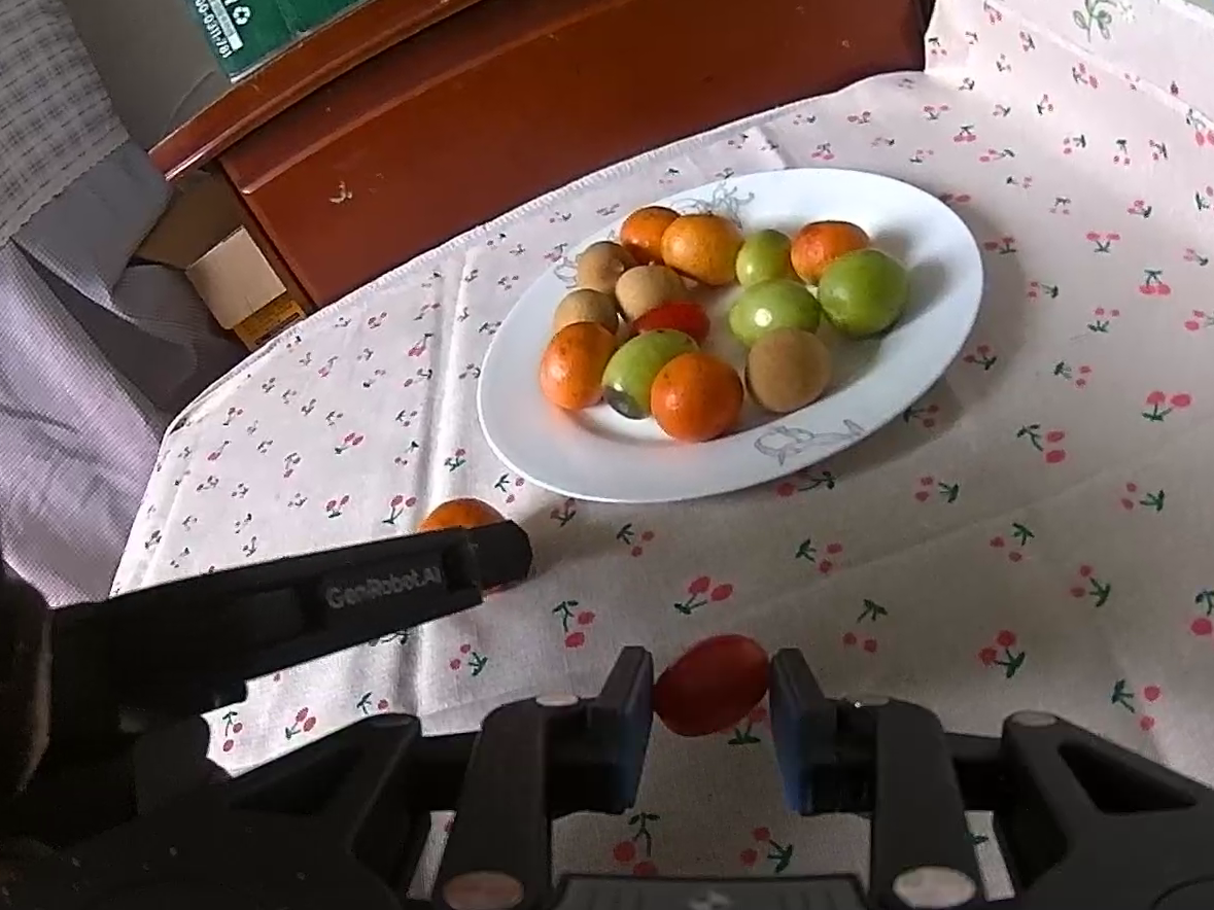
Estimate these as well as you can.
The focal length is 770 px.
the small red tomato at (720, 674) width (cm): 2
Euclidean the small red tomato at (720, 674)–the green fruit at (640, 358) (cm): 15
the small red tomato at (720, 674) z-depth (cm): 13
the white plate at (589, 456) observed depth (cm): 26
